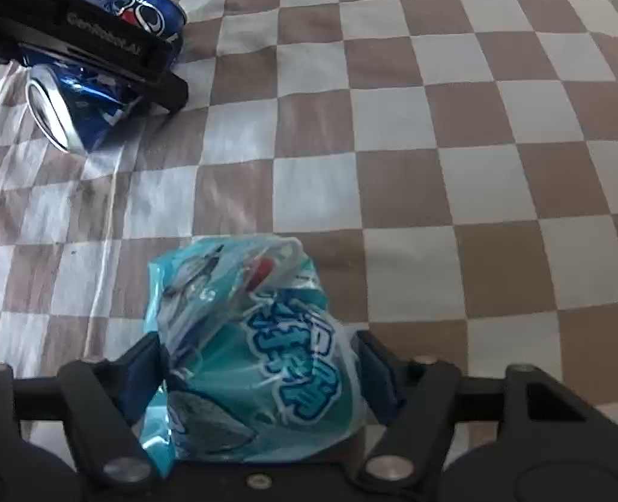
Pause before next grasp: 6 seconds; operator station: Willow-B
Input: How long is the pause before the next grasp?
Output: The pause before the next grasp is 6 seconds.
Input: The crumpled teal plastic snack wrapper near 253,355 is how far from the camera?
Output: about 11.4 centimeters
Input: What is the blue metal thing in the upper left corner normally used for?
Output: It is a can, normally used to hold a drink.
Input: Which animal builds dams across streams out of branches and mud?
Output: Beavers build dams out of branches and mud.
Input: distance camera the point at 67,328
Output: about 18.7 centimeters
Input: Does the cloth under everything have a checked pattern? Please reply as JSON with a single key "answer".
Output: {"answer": "yes"}
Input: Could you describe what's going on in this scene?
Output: A black gripper is around a crumpled teal plastic packet on a brown and white checked cloth. In the upper left, another black gripper part labelled GenRobot.AI is next to a blue metal can.
Input: Farther one, the point at 589,242 or the point at 65,284?
Output: the point at 65,284
Input: what depth is the point at 427,399 at
Output: about 8.0 centimeters
